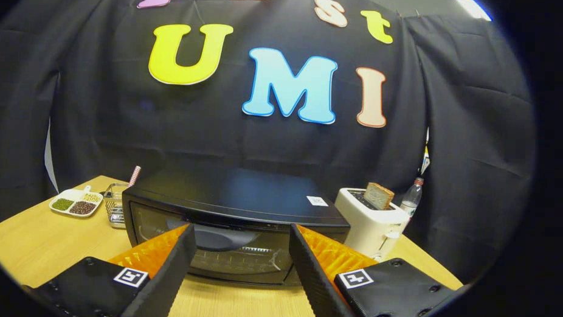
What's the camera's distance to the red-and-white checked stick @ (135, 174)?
about 43.0 centimeters
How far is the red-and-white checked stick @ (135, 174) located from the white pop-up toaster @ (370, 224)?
about 57.7 centimeters
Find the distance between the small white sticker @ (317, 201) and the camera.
about 32.2 centimeters
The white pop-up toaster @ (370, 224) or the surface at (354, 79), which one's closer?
the white pop-up toaster @ (370, 224)
